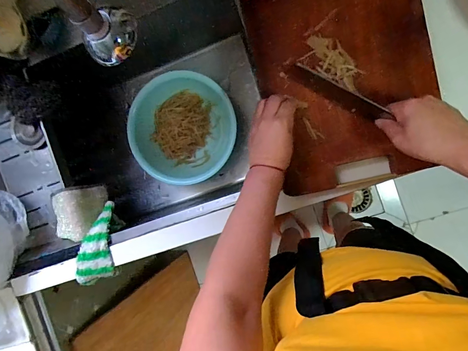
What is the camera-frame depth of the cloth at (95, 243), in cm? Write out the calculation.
Edges: (106, 201), (108, 277)
Actual size parallel to the image plane ≈ 14.7 cm
Apparent size = √((108 − 106)² + (277 − 201)²) = 76 px
Focal length ≈ 300 px
Depth = focal length × actual size ÷ apparent size = 300 × 14.7 ÷ 76 = 58.0 cm
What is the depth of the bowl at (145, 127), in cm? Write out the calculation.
Edges: (181, 70), (181, 185)
Actual size parallel to the image plane ≈ 27.4 cm
Apparent size = 185 − 70 = 115 px
Depth = focal length × actual size ÷ apparent size = 300 × 27.4 ÷ 115 = 71.5 cm
